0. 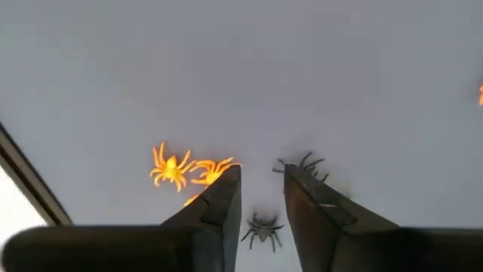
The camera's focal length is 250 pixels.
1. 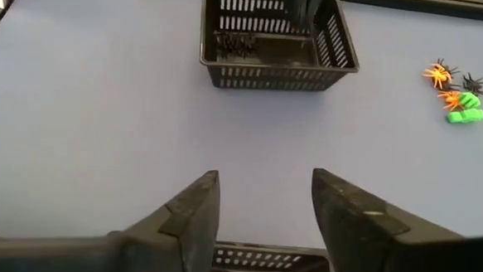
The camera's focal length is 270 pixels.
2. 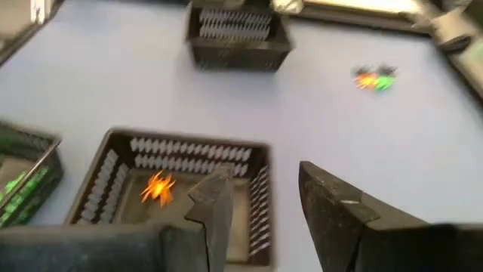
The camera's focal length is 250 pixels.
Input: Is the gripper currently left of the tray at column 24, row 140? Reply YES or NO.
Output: NO
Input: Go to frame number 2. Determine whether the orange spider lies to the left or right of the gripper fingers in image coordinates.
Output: left
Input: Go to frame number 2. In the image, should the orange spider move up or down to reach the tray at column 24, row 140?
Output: up
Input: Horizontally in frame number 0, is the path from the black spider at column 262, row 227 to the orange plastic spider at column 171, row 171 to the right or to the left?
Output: left
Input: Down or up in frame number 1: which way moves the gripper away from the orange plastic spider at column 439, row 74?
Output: down
